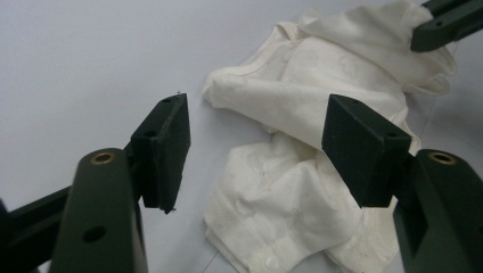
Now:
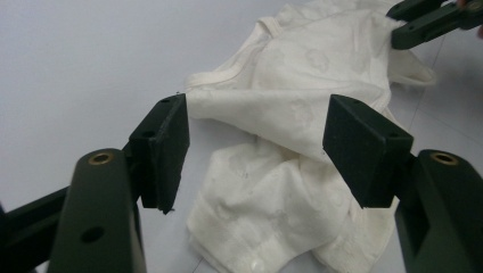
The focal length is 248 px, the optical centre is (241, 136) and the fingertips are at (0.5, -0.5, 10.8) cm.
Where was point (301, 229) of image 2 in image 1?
[316, 228]
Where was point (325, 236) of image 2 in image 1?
[340, 235]
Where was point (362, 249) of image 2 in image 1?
[376, 251]
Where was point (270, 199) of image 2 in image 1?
[287, 197]
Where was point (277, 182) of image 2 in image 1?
[294, 181]
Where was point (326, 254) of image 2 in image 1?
[340, 254]
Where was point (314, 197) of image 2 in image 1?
[332, 197]
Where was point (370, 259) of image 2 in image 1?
[383, 261]
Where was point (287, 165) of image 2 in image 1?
[305, 165]
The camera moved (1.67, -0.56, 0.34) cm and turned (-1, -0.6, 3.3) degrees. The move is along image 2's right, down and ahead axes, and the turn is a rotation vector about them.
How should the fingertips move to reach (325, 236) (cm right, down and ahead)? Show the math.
Match in image 1: (340, 235)
Lens distortion: small
With the camera's turn undone = (340, 235) rotated by (1, 0.6, -3.3) degrees = (348, 225)
Parallax in x = 348 − 325 = 23 px
Pixels from centre = 348 − 241 = 107 px
Depth = (focal length × move right − pixels from centre × move ahead) / parallax = (248 × 1.67 − 107 × 0.34) / 23 = (414.16 − 36.38) / 23 = 377.78 / 23 = 16.4 cm
Right of the camera = (x − centre x) × depth / focal length = (325 − 241) × 16.4 / 248 = 5.6 cm
Down from the camera = (y − centre y) × depth / focal length = (236 − 136) × 16.4 / 248 = 6.6 cm
Offset = (right, down, depth) − fingertips = (5.6, 6.6, 16.4) − (0.5, -0.5, 10.8) = (5.1, 7.1, 5.6) cm
If I closed now, would that point be between the fingertips? no
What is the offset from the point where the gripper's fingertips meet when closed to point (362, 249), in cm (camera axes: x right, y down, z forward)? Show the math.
Match in image 1: (376, 251)
Lens distortion: small
With the camera's turn undone = (376, 251) rotated by (1, 0.6, -3.3) degrees = (385, 238)
Parallax in x = 385 − 362 = 23 px
Pixels from centre = 385 − 241 = 144 px
Depth = (focal length × move right − pixels from centre × move ahead) / parallax = (248 × 1.67 − 144 × 0.34) / 23 = (414.16 − 48.96) / 23 = 365.2 / 23 = 15.9 cm
Right of the camera ≈ 7.9 cm
Down from the camera ≈ 7.3 cm
Offset = (right, down, depth) − fingertips = (7.9, 7.3, 15.9) − (0.5, -0.5, 10.8) = (7.4, 7.8, 5.1) cm
If I closed now, would that point be between the fingertips? no
